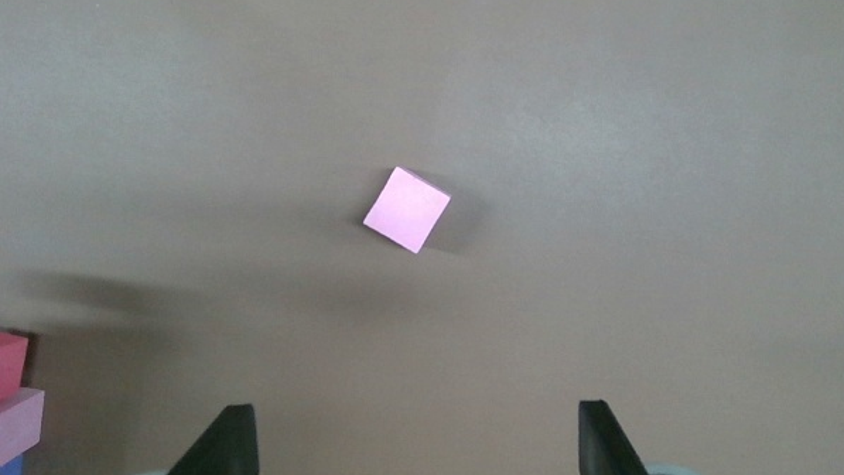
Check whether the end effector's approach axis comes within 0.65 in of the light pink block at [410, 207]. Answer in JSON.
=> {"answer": false}
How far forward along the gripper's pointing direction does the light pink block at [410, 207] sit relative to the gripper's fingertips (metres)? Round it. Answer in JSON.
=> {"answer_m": 0.35}
